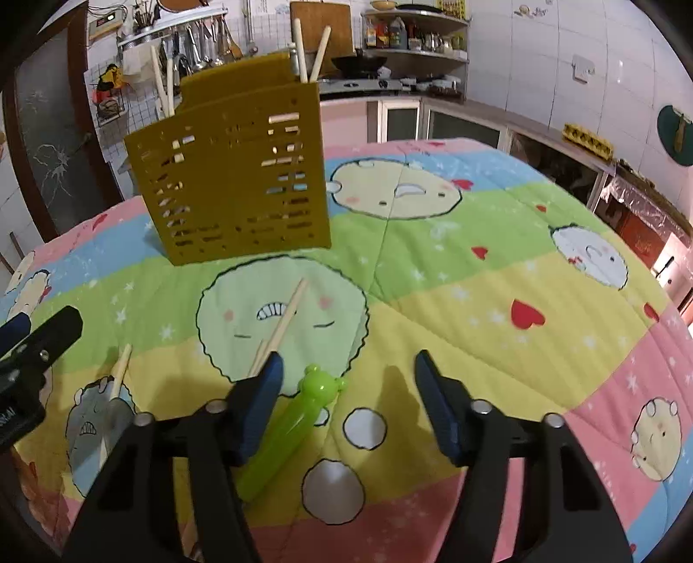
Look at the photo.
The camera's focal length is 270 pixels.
[request] what depth is the green bear-topped utensil @ (295, 420) at
[reply] 114 millimeters
[request] What's the camera's distance to the point at (356, 433)?
[reply] 115 millimeters
[request] Range to the quilt @ (520, 282)?
[reply] 170 millimeters
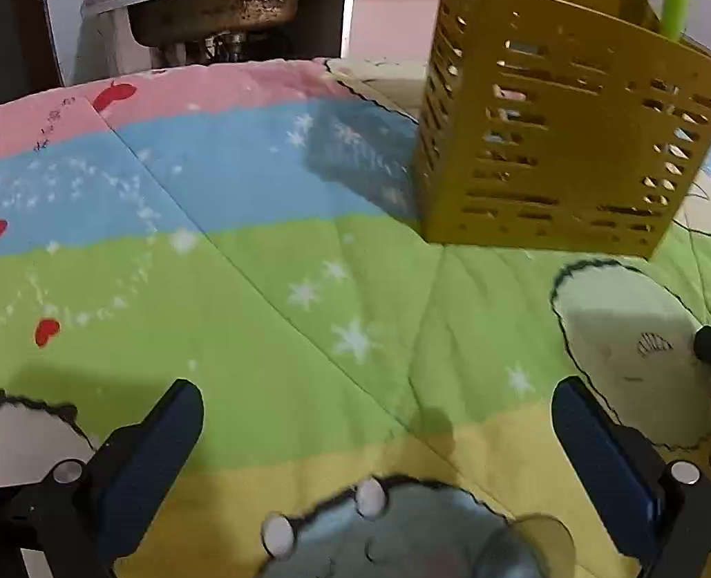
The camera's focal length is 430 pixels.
[request] what depth is the point at (563, 531) at
[reply] 123 millimeters
[request] What's the camera's distance to the cartoon-print cloth @ (250, 266)?
[reply] 191 millimeters
[request] Range to the mustard-yellow slotted utensil holder @ (568, 128)?
[reply] 162 millimeters
